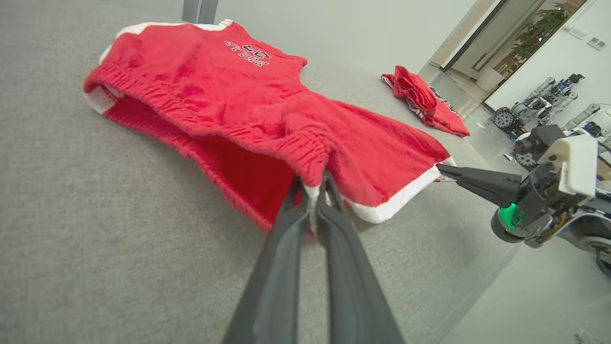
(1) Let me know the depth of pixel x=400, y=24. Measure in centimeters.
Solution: 86.3 centimeters
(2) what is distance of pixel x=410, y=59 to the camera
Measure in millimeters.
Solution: 1033 millimeters
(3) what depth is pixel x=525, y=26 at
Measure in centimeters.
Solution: 399.5 centimeters
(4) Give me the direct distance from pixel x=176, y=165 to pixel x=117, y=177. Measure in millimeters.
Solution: 36 millimeters
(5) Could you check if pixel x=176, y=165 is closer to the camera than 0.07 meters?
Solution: no
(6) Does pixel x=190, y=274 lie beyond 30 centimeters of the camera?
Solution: no
